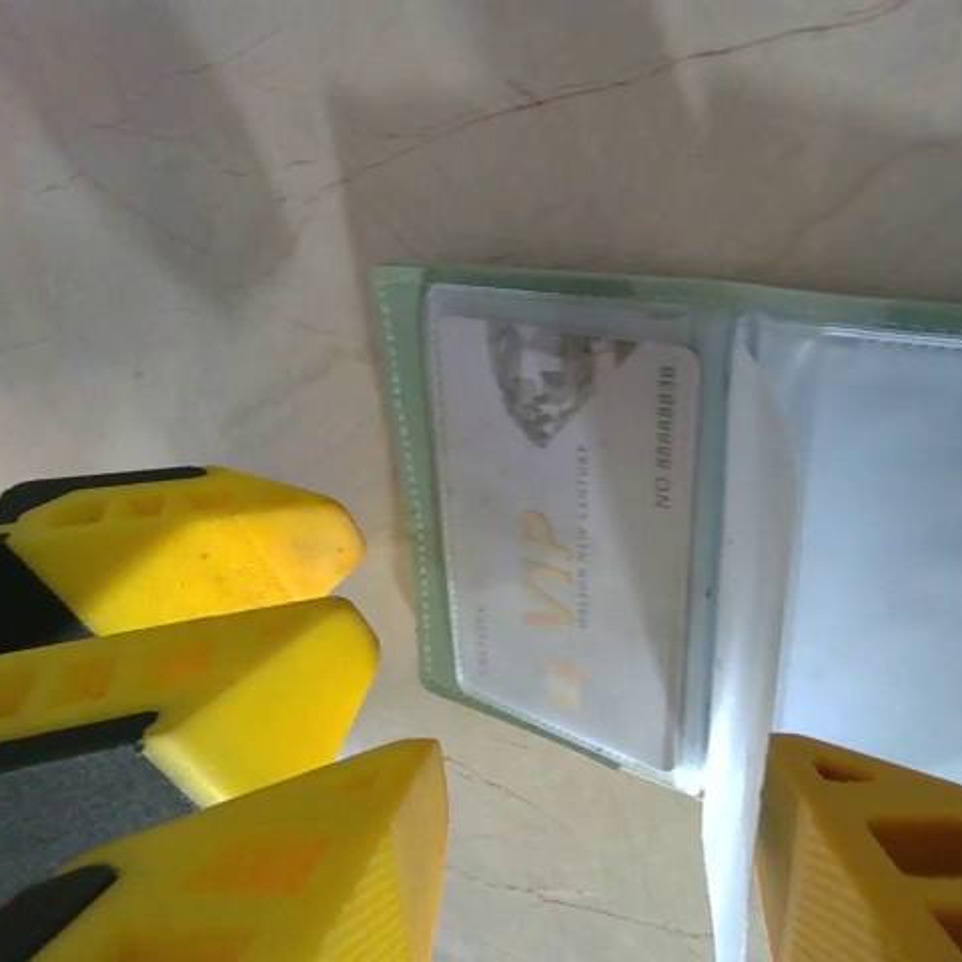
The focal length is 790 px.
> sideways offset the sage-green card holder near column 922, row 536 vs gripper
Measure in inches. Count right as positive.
1.9
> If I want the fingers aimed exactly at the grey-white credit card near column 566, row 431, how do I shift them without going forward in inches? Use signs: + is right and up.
(-0.2, 0.7)
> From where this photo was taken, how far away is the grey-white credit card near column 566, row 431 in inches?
5.6
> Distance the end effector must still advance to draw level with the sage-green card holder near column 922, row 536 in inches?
1.2
